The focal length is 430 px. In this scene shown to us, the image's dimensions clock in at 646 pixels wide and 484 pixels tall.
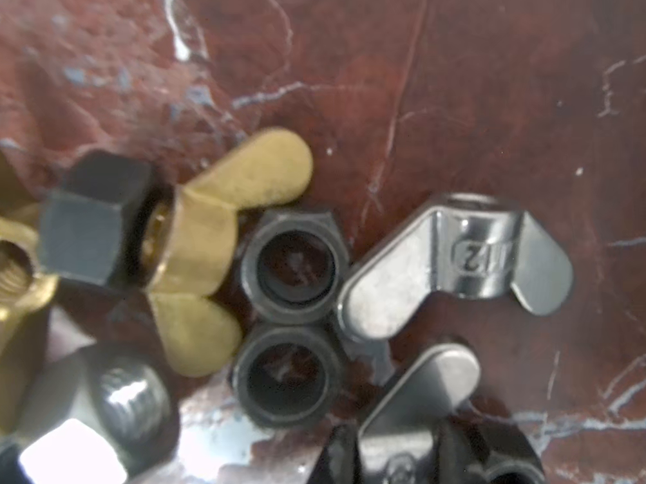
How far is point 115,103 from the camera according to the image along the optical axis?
0.09 metres

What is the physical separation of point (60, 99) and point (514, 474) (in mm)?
120

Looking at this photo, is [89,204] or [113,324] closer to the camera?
[89,204]

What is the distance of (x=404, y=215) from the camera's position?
94 millimetres

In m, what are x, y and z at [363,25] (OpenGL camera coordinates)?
(0.008, 0.041, -0.085)

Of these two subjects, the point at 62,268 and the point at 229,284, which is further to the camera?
the point at 229,284

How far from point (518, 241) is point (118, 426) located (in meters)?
0.08

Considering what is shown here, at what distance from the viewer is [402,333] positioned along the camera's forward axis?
0.10 meters

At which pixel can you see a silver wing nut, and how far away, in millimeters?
(399, 470), 92 millimeters

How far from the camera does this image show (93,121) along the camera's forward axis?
9.0 centimetres

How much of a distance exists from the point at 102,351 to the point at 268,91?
0.181ft

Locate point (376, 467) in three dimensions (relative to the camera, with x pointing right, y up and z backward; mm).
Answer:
(12, -42, -91)

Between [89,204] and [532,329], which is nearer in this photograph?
[89,204]

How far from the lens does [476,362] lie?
87mm

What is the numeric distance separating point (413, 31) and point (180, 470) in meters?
0.10

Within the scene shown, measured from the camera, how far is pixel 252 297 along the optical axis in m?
0.09

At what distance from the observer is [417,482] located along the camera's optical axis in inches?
3.65

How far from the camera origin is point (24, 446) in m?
0.08
